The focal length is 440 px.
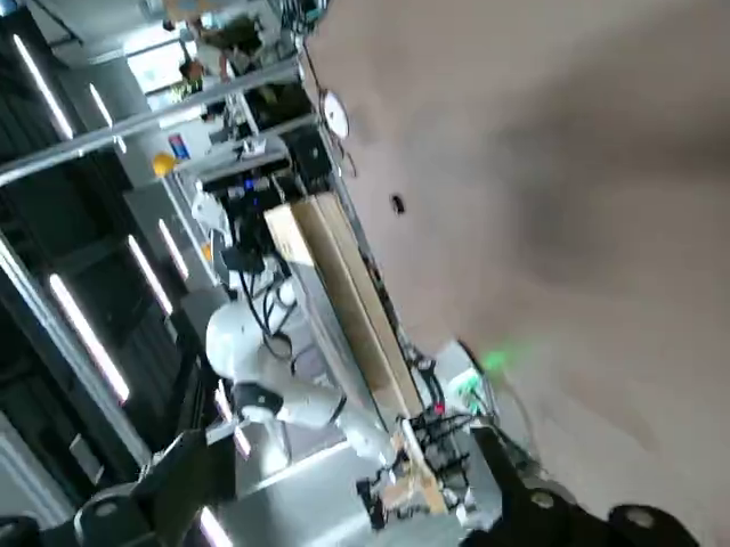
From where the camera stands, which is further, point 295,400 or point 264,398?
point 295,400

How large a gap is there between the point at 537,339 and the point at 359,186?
2.918 feet

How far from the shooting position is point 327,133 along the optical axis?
162.6cm

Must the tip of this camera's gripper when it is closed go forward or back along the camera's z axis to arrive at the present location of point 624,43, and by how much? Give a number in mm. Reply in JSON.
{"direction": "forward", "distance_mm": 264}

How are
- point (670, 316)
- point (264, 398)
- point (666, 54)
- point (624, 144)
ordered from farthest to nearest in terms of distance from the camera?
point (264, 398) → point (670, 316) → point (624, 144) → point (666, 54)

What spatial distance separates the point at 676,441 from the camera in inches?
23.31

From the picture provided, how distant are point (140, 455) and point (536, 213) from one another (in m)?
1.715

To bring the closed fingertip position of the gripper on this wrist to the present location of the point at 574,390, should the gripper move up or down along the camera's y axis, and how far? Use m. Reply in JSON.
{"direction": "down", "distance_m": 0.150}

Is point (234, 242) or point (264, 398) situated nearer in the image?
point (234, 242)

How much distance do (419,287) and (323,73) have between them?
729 mm

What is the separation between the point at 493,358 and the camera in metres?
1.079

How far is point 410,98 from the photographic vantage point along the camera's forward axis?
890 millimetres

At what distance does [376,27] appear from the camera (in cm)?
88.9

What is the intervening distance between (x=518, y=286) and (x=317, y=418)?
62.6 cm

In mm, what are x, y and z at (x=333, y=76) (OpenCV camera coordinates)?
(-96, -582, 1287)

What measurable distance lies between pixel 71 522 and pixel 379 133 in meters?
1.133

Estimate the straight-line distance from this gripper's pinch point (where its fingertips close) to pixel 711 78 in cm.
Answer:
42.0

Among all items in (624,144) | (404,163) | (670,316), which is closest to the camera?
(624,144)

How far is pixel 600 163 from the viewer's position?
1.672 ft

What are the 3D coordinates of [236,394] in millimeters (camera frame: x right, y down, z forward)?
(-283, 260, 960)

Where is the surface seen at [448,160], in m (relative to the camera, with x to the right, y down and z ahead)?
(0.159, -0.223, 0.852)

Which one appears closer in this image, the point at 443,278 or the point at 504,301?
the point at 504,301

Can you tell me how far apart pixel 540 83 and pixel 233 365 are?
29.70 inches

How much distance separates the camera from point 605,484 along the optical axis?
826 millimetres

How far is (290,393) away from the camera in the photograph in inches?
41.70

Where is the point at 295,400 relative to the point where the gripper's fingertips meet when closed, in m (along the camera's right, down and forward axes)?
(-0.163, 0.251, 0.922)

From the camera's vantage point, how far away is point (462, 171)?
32.37 inches
